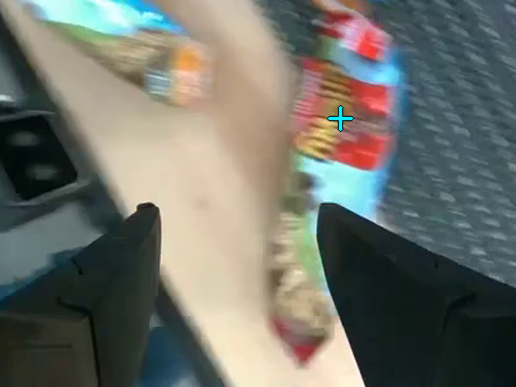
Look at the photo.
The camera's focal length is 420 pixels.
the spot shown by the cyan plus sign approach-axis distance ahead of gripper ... 39 millimeters
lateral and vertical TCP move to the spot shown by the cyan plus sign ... right: 33 millimeters and up: 18 millimeters
